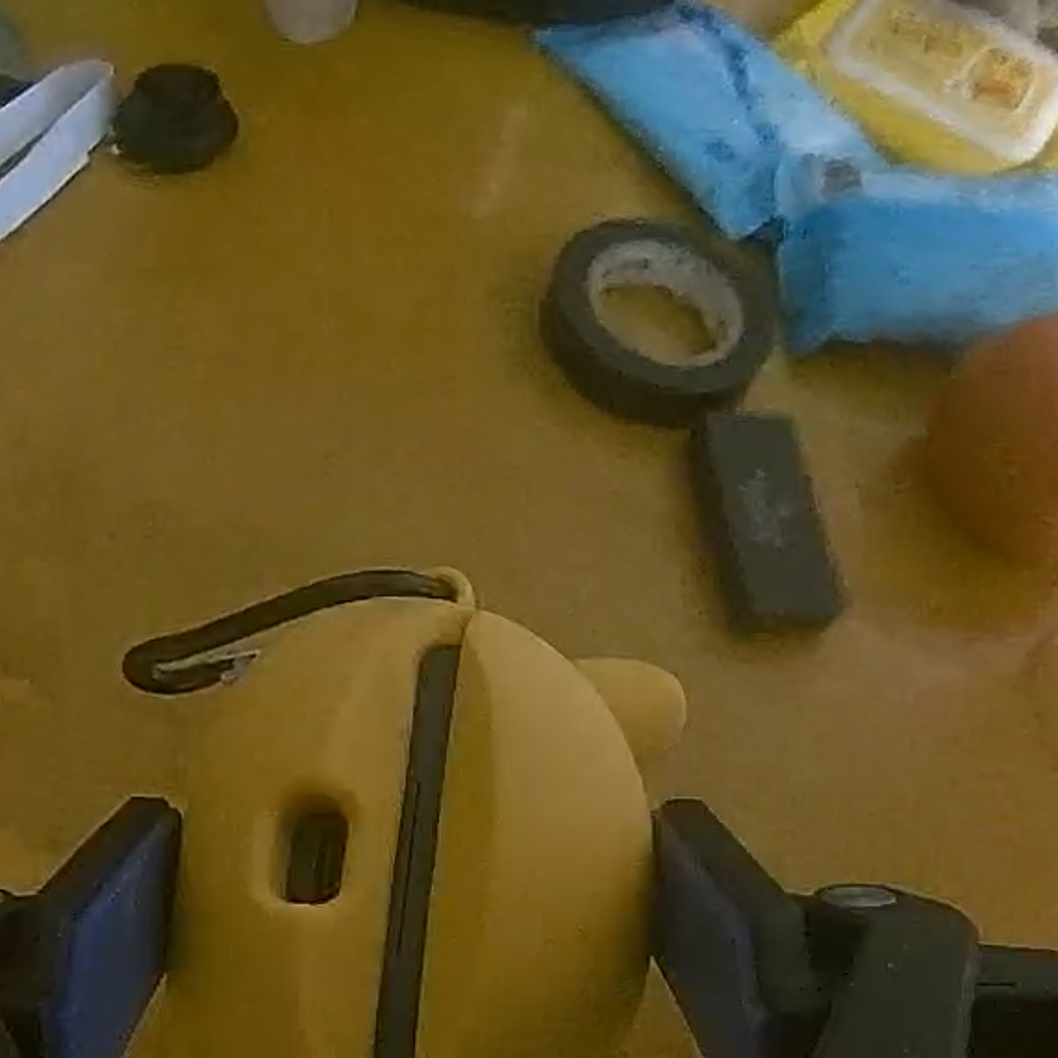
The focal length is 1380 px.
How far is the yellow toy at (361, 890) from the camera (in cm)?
13.0
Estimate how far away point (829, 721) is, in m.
0.37
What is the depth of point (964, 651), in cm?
39.4
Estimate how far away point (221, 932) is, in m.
0.12
